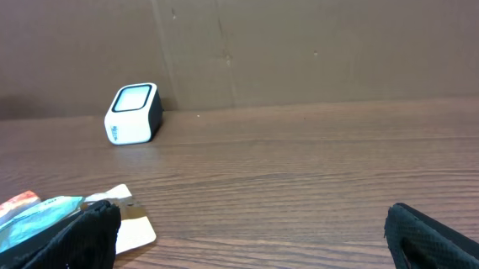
Question: distance from fingertips to the teal packet located at (38, 218)? Reply in plain English.
Answer: Around 342 mm to the teal packet located at (38, 218).

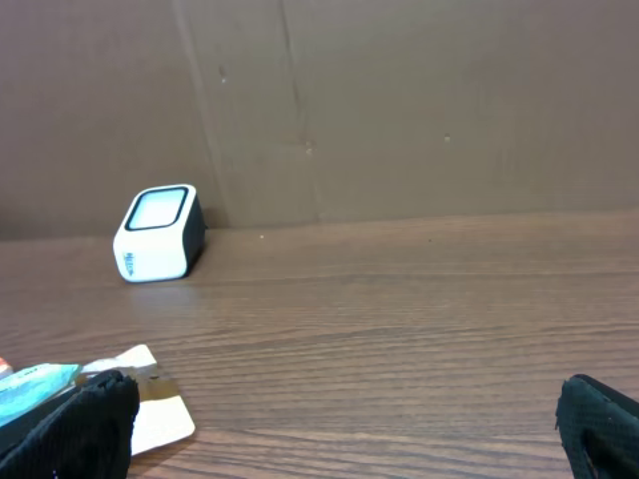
Question: distance from fingertips to the teal packet located at (11, 397)? Reply in plain English.
Answer: Around 342 mm to the teal packet located at (11, 397).

